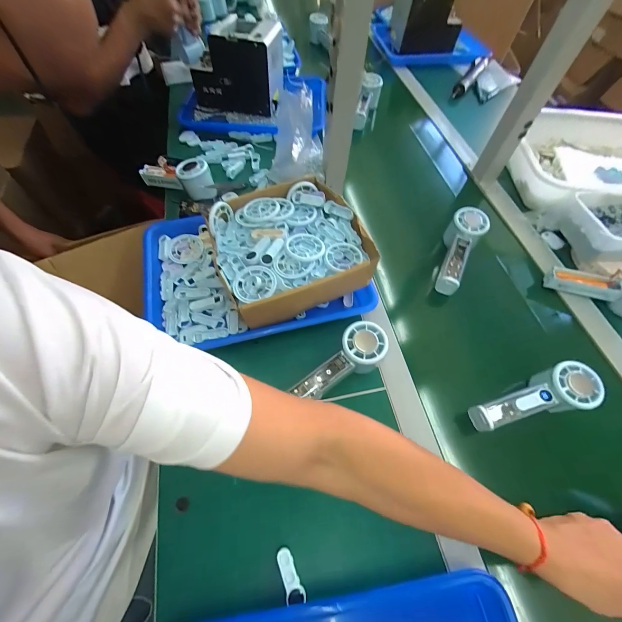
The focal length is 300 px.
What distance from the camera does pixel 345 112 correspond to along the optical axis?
0.684 m

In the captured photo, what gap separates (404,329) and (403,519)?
1116mm

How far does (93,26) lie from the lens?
18.31 inches

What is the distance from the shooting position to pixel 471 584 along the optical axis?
0.295 m

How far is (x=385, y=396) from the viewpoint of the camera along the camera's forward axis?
41.3cm

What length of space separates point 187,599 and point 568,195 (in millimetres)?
761

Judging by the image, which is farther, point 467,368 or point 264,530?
point 467,368

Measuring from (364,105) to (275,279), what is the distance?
0.570 metres

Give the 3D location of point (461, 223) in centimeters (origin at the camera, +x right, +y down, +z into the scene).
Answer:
(25.3, -14.7, 50.6)

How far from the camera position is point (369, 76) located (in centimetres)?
70.2

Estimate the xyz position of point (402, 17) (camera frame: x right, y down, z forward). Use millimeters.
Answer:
(264, -853, 872)

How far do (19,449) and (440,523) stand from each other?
28.5 centimetres

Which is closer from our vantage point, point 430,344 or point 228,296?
point 228,296

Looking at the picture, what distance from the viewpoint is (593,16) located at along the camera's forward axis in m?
0.404

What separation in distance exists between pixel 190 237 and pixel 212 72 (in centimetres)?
41.8

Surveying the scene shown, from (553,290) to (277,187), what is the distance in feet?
1.613

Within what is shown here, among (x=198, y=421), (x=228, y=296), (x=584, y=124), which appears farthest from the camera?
(x=584, y=124)

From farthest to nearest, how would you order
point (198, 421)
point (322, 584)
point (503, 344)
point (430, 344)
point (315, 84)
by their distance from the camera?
point (430, 344) > point (503, 344) > point (315, 84) > point (322, 584) > point (198, 421)

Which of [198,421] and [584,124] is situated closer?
[198,421]

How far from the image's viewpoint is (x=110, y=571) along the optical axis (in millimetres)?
346

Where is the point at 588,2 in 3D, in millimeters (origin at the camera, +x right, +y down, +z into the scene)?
(361, -401, 391)

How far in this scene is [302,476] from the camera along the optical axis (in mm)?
231

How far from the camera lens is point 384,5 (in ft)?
3.174
